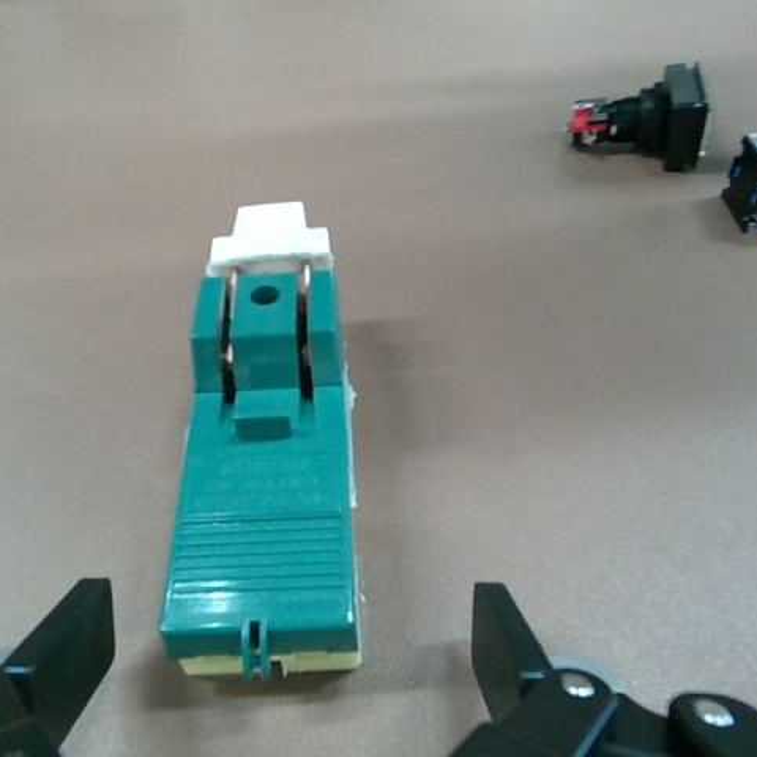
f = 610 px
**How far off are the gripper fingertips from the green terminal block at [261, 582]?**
32 millimeters

